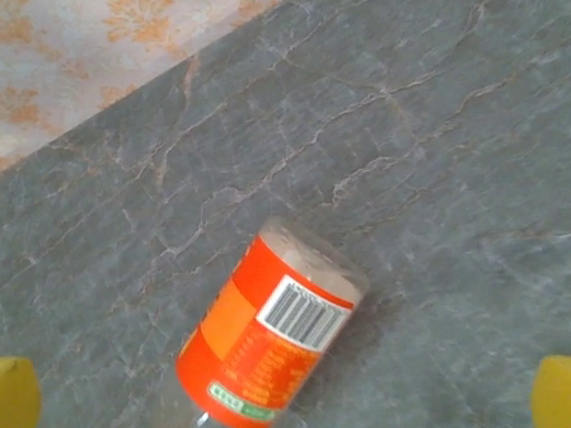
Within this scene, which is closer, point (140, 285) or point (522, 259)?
point (522, 259)

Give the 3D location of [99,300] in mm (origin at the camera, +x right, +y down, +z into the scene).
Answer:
(-129, 60, 347)

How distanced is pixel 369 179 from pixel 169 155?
15.3 cm

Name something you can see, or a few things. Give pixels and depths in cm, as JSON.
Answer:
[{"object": "orange bottle", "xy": [267, 353], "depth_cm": 21.5}]

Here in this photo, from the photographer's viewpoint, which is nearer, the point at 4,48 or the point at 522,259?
the point at 522,259

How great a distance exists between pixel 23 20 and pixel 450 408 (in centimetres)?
35.6

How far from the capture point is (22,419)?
91 mm

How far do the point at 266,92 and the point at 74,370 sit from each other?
229mm

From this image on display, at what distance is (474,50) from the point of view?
0.873 feet

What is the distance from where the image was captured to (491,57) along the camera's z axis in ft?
0.856

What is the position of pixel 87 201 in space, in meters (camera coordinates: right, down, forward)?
(-0.153, -0.010, 0.382)

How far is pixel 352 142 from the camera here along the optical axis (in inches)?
11.27

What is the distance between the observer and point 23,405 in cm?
9.1

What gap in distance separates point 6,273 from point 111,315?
0.425 ft

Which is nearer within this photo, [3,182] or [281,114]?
[281,114]

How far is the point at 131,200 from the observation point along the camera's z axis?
0.359 meters

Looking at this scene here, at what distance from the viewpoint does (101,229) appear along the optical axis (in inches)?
14.42

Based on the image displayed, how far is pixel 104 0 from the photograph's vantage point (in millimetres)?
334
